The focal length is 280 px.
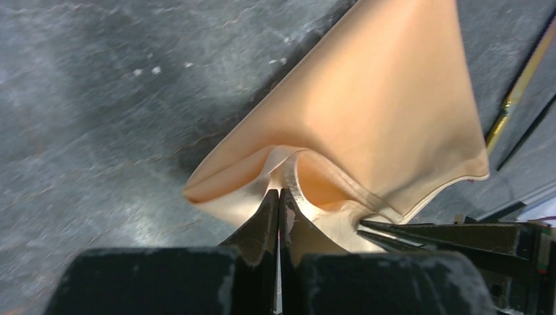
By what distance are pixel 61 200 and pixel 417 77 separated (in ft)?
0.726

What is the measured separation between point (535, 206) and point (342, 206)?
1.821 feet

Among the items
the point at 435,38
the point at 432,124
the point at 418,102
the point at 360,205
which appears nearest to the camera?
the point at 435,38

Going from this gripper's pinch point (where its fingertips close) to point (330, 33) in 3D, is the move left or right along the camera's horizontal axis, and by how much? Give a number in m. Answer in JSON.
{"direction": "right", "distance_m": 0.027}

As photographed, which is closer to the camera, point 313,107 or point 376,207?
point 313,107

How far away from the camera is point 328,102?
0.557ft

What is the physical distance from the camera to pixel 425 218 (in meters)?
0.349

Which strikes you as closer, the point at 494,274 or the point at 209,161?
the point at 209,161

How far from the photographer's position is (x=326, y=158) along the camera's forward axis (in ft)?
0.647

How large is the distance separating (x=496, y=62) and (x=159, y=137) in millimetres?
259

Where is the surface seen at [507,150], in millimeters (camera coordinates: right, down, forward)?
(275, -10, 342)

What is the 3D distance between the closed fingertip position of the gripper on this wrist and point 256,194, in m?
0.017

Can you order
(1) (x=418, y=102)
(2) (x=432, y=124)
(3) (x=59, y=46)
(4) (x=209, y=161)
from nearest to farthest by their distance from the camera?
(3) (x=59, y=46) → (4) (x=209, y=161) → (1) (x=418, y=102) → (2) (x=432, y=124)

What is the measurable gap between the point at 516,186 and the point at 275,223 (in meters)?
0.500

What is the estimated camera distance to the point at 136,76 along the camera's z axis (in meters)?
0.119

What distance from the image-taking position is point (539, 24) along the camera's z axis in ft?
0.731

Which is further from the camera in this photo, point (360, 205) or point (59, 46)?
point (360, 205)

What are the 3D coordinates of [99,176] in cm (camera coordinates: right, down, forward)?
(-8.9, 0.9, 13.7)

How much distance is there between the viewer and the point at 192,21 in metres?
0.117

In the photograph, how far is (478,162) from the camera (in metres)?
0.289

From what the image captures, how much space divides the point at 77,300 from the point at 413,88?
21.3 centimetres

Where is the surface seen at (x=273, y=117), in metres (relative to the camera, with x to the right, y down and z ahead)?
(-0.005, -0.023, 0.159)

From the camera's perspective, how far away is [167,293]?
0.031 m

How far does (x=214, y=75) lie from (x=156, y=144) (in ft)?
0.149

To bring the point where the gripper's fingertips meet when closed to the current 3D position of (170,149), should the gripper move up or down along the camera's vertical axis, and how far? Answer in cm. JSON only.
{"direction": "up", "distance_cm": 2.3}

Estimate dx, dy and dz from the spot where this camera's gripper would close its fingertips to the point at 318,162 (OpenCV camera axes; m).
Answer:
(0.027, -0.016, 0.042)

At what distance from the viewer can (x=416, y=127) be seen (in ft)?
0.743
